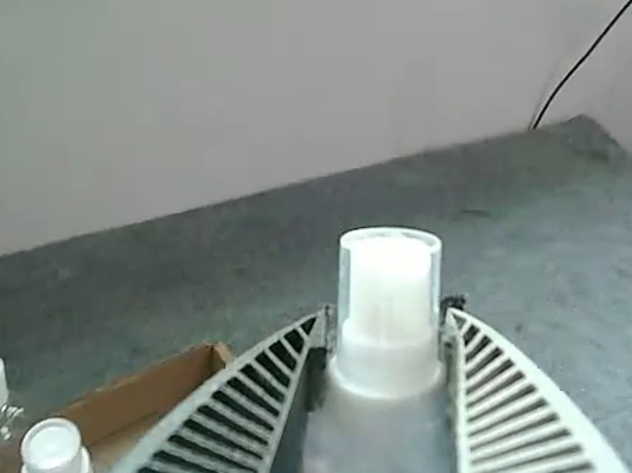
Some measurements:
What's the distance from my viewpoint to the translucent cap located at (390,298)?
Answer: The camera is 4.7 in from the translucent cap located at (390,298).
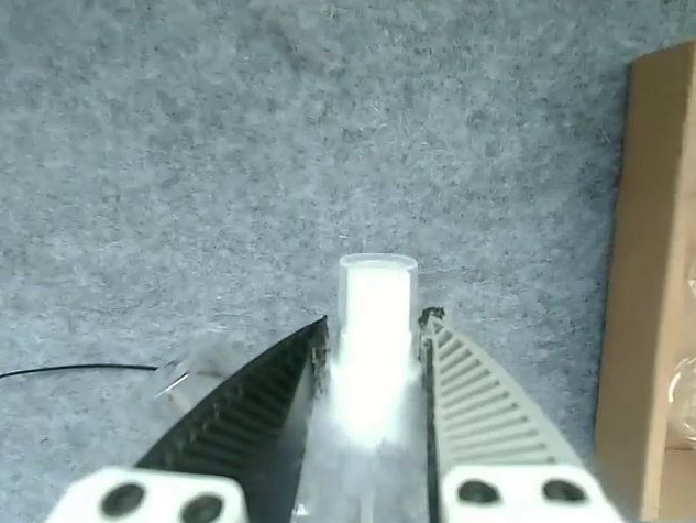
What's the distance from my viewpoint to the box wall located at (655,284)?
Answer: The camera is 5.8 in from the box wall located at (655,284).
